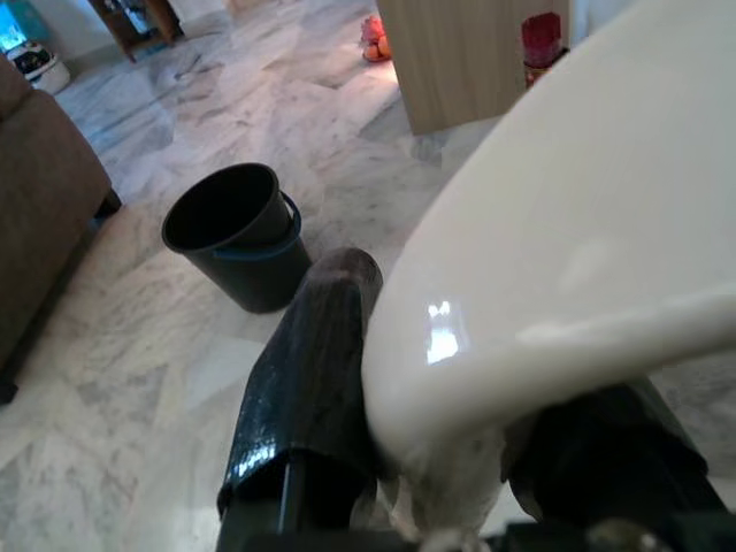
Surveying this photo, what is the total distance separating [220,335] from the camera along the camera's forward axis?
1.143 meters

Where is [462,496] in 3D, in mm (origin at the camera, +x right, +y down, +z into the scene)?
(15, 37, 77)

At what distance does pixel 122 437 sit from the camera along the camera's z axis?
1048mm

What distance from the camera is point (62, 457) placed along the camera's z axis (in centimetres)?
106.5

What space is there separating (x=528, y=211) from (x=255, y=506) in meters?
0.059

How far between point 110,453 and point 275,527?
1166 millimetres

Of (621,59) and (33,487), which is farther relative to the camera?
(33,487)

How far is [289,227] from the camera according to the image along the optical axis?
41.40 inches

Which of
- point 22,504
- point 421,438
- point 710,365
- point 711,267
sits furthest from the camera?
point 22,504

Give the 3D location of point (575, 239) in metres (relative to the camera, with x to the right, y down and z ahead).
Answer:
(0.025, -0.004, 0.057)

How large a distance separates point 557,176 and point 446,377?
0.030m

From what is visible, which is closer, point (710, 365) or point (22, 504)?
point (710, 365)

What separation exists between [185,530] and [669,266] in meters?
1.019

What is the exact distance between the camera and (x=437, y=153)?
4.333 ft

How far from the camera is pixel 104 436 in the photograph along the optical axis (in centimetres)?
106.4

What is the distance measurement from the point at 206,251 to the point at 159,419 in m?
0.415

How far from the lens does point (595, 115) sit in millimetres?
59

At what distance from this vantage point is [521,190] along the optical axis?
0.064 metres

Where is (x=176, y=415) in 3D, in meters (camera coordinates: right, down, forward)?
(-0.424, 0.316, 1.033)

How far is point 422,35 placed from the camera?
1.189 metres

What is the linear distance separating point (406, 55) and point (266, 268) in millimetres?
682

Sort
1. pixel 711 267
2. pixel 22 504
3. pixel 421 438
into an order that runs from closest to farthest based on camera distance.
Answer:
pixel 711 267 → pixel 421 438 → pixel 22 504

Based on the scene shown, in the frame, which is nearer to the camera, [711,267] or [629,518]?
[711,267]
